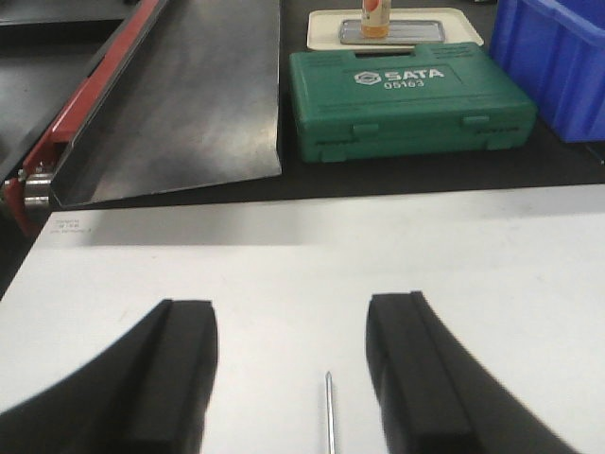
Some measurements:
> What is the distance between the camera and point column 44, row 382? (in cm) Roughly is fine. Number only.
48
> What's the camera depth reading for point column 310, row 279? (in cm) Roughly is fine. Number only.
57
> Tell me the distance between point column 52, row 424 and point column 133, row 307. (in cm) Roughly is fine. Number only.
51
> Under 90 centimetres from the camera, point column 133, row 307? Return a boolean.
true
> Estimate the distance from the camera to point column 474, row 395. (in cm) Roughly is fine. Number only.
8
